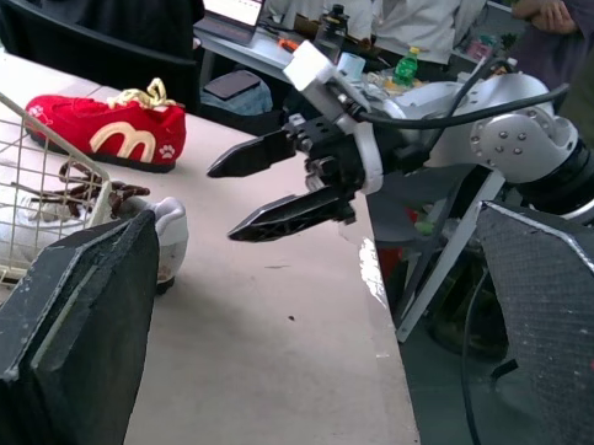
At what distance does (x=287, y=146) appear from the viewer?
35.4cm

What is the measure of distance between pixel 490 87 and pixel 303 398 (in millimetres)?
246

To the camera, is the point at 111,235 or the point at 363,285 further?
the point at 363,285

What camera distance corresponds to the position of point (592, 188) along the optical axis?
1.144ft

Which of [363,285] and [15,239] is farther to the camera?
[363,285]

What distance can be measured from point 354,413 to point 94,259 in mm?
290

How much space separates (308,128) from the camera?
1.080 ft

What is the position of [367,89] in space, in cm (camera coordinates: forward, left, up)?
(33.2, -4.9, 9.2)

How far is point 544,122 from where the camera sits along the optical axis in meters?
0.329

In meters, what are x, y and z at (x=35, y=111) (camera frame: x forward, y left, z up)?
(0.458, 0.256, 0.109)

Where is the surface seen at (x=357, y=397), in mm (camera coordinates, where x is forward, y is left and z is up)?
(341, -41, -119)

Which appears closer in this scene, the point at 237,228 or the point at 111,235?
the point at 111,235

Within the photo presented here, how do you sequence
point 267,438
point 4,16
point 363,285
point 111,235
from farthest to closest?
point 4,16 → point 363,285 → point 267,438 → point 111,235

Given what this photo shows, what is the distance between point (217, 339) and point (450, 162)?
0.681ft

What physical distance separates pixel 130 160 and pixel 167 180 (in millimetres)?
42

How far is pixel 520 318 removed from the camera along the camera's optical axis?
8.9 cm

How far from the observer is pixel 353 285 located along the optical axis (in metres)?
0.454

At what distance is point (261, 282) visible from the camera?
1.349 feet

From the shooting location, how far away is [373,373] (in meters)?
0.366

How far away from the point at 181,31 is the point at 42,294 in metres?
0.858

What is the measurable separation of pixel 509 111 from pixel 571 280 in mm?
276

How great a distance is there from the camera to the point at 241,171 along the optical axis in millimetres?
366

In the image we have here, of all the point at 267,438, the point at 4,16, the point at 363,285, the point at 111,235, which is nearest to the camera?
the point at 111,235
